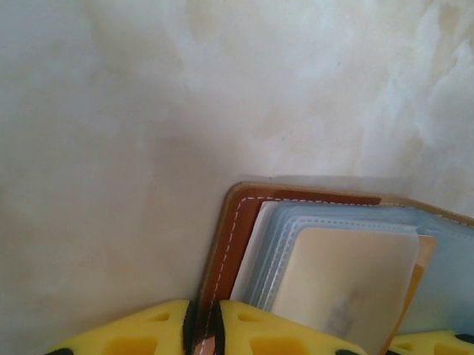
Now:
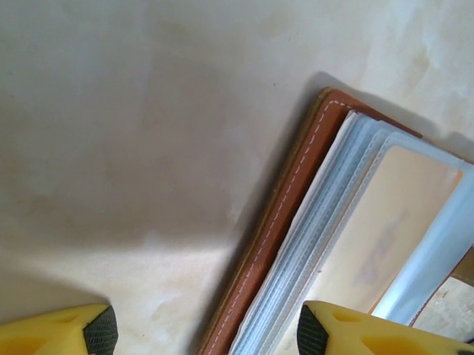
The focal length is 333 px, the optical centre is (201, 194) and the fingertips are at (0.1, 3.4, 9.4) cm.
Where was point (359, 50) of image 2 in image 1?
[351, 140]
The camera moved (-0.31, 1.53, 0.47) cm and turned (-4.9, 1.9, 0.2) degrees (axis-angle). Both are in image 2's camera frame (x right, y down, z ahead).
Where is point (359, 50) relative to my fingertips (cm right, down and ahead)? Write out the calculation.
Match in image 1: (351, 140)
Lens distortion: small
With the camera's turn undone = (351, 140) rotated by (4.9, -1.9, -0.2) degrees = (340, 111)
Shift in y = 111 - 50 = 61 px
Pixels from centre = 111 - 194 = -83 px
Depth = (focal length * move down - pixels from centre * move ahead) / shift = (333 * 1.53 - (-83) * 0.47) / 61 = (509.49 - (-39.01)) / 61 = 548.5 / 61 = 9.0 cm
Right of the camera = (x - centre x) * depth / focal length = (359 - 201) * 9.0 / 333 = 4.3 cm
Down from the camera = (y - centre y) * depth / focal length = (50 - 194) * 9.0 / 333 = -3.9 cm
From the fingertips = (right, down, depth) - fingertips = (4.3, -3.9, 9.0) - (0.1, 3.4, 9.4) = (4.2, -7.3, -0.4) cm
Is that point where the fingertips would close? no
